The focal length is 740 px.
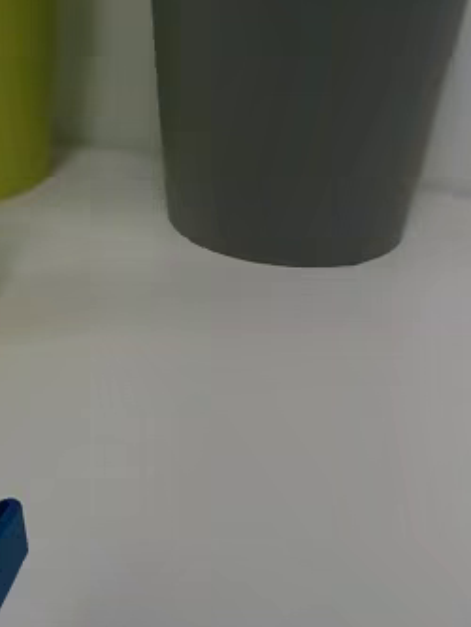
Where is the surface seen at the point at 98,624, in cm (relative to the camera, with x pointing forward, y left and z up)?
(21.4, 3.8, -8.8)

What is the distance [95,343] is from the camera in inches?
13.55

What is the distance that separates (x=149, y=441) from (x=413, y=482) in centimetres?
10.0

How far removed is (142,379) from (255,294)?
9.9 cm

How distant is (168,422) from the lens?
29.7 cm

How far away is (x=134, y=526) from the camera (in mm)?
247

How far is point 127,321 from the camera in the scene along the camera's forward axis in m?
0.365

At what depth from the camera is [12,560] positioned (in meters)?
0.140

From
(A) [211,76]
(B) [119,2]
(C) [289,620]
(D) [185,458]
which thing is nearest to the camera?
(C) [289,620]

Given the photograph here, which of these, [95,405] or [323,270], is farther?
[323,270]

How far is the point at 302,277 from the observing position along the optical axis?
419 millimetres

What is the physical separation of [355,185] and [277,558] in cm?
23.5

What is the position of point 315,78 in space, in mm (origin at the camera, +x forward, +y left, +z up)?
(375, -41, 121)

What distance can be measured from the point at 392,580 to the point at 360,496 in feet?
0.126

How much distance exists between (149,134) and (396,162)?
242 millimetres

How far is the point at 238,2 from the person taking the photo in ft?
1.187

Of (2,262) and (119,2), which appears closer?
(2,262)

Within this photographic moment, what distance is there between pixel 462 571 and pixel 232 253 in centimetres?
24.5

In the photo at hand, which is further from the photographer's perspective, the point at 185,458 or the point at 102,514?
the point at 185,458

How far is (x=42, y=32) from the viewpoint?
1.553ft

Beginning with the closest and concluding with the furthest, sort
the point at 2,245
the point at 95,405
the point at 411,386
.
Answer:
the point at 95,405
the point at 411,386
the point at 2,245

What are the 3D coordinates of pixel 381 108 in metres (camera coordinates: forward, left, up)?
(0.390, -0.079, 0.110)

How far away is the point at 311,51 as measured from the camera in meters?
0.367
